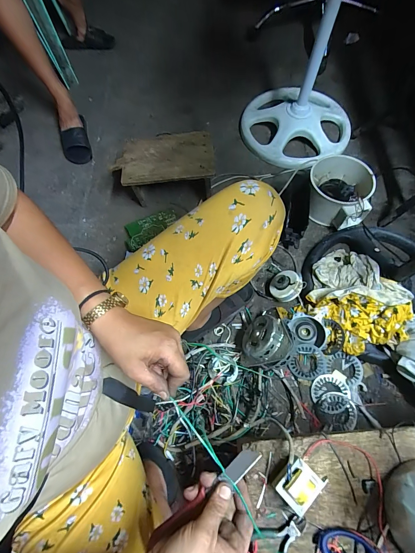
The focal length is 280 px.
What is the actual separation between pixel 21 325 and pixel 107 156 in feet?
3.350

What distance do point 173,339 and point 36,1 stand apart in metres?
1.308

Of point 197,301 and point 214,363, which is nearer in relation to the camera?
point 197,301

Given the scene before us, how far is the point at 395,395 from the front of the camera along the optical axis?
731mm

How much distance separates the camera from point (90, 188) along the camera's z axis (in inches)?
39.58

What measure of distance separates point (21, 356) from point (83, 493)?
10.84 inches

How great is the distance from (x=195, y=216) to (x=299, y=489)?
1.311 ft

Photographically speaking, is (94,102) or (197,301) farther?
(94,102)

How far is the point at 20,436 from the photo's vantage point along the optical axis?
0.226 m

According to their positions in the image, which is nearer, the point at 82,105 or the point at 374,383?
the point at 374,383

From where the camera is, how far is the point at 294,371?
75.3 cm

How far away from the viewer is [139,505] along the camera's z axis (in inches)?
15.77

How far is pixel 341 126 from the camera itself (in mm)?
1127

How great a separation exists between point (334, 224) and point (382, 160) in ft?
1.463

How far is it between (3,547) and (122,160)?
2.846ft

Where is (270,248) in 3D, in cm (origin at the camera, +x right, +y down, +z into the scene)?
(10.7, -4.7, 47.2)

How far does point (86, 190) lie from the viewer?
3.293 ft

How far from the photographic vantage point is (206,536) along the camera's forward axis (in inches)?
10.68

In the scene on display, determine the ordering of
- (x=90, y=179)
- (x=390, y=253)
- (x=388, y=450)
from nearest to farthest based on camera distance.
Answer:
(x=388, y=450) < (x=390, y=253) < (x=90, y=179)

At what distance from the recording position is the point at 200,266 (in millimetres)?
443

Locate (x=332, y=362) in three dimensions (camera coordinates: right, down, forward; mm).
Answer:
(342, 234, 760)

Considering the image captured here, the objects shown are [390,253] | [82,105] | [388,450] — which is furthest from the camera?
[82,105]

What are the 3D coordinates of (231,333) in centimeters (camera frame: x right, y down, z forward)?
(6.9, 16.4, 80.9)
